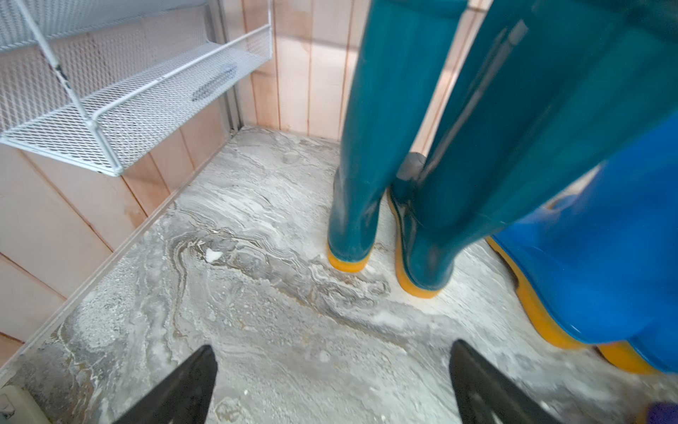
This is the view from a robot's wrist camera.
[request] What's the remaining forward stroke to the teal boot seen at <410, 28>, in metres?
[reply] 0.069 metres
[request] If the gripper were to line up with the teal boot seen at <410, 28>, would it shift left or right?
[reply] right
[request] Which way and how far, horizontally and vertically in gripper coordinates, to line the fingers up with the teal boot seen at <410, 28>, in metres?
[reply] 0.035 metres to the right, 0.111 metres up
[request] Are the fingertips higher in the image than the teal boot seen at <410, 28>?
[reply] no
